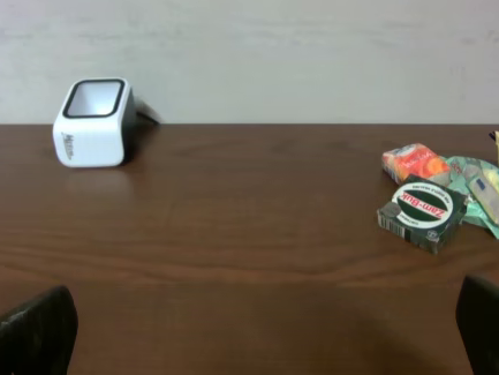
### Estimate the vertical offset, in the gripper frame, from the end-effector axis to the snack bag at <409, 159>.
down by 3.5 inches

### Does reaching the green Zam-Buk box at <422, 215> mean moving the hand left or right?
right

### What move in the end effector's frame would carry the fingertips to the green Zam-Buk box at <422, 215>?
right by 6.1 inches; down by 4.2 inches; forward by 9.5 inches

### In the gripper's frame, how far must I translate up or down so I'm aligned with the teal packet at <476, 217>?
down by 4.8 inches

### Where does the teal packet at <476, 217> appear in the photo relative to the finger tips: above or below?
above

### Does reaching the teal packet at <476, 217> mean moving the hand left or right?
right

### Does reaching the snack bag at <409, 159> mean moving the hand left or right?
right

